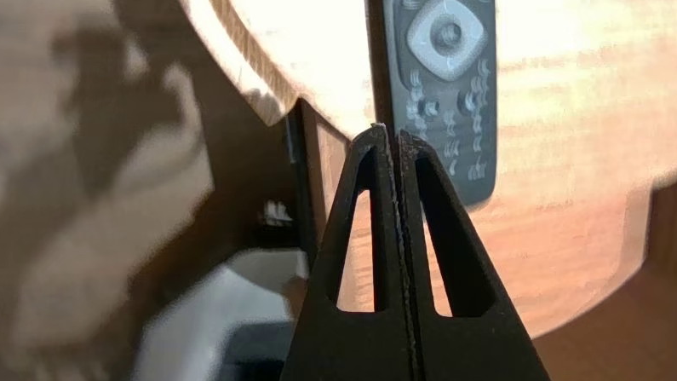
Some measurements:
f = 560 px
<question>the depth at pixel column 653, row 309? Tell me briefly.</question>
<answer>Around 40.6 cm.</answer>
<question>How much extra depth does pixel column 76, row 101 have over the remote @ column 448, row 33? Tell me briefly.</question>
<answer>About 55.4 cm.</answer>
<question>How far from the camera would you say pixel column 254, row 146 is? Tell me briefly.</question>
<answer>Roughly 83.6 cm from the viewpoint.</answer>
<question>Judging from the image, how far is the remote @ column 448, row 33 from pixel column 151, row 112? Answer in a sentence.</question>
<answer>It comes to 65.7 cm.</answer>
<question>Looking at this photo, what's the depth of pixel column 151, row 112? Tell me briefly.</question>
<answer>Around 79.6 cm.</answer>
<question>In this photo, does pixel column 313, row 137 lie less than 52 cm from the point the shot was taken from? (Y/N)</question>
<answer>Y</answer>
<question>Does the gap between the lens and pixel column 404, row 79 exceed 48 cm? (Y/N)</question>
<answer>N</answer>
